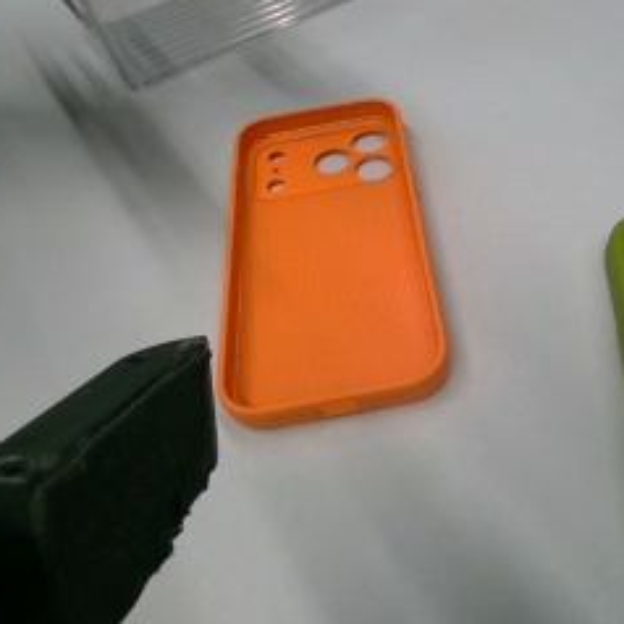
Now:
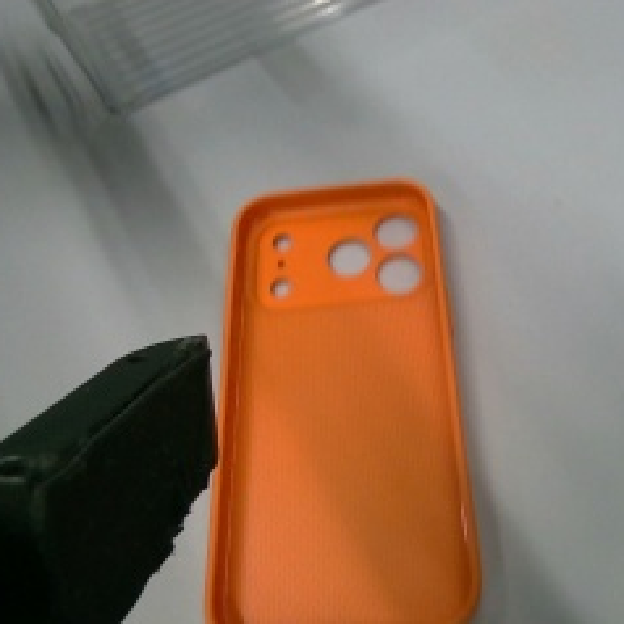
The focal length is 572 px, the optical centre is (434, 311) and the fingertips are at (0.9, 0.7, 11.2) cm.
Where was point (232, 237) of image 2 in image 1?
[234, 152]
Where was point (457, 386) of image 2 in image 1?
[424, 233]
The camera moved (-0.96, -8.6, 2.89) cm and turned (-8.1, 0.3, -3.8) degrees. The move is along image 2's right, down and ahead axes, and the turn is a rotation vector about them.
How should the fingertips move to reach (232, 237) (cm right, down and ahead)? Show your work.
Match in image 1: (234, 152)
Lens distortion: small
With the camera's turn undone = (234, 152) rotated by (8.1, -0.3, 3.8) degrees = (234, 46)
Disparity in y = 46 - 237 = -191 px
Pixels from centre = 46 - 311 = -265 px
Depth = (focal length * move down - pixels from centre * move ahead) / disparity = (572 * (-8.6) - (-265) * 2.89) / (-191) = (-4919.2 - (-765.85)) / (-191) = -4153.35 / (-191) = 21.7 cm
Right of the camera = (x - centre x) * depth / focal length = (232 - 434) * 21.7 / 572 = -7.7 cm
Down from the camera = (y - centre y) * depth / focal length = (237 - 311) * 21.7 / 572 = -2.8 cm
From the fingertips = (right, down, depth) - fingertips = (-7.7, -2.8, 21.7) - (0.9, 0.7, 11.2) = (-8.6, -3.5, 10.5) cm
Is that point where the fingertips would close? no
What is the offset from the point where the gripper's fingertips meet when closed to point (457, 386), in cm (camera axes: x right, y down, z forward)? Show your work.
Match in image 1: (424, 233)
Lens distortion: small
With the camera's turn undone = (424, 233) rotated by (8.1, -0.3, 3.8) degrees = (429, 148)
Disparity in y = 148 - 386 = -238 px
Pixels from centre = 148 - 311 = -163 px
Depth = (focal length * move down - pixels from centre * move ahead) / disparity = (572 * (-8.6) - (-163) * 2.89) / (-238) = (-4919.2 - (-471.07)) / (-238) = -4448.13 / (-238) = 18.7 cm
Right of the camera = (x - centre x) * depth / focal length = (457 - 434) * 18.7 / 572 = 0.8 cm
Down from the camera = (y - centre y) * depth / focal length = (386 - 311) * 18.7 / 572 = 2.5 cm
From the fingertips = (right, down, depth) - fingertips = (0.8, 2.5, 18.7) - (0.9, 0.7, 11.2) = (-0.1, 1.8, 7.5) cm
Is that point where the fingertips would close? no
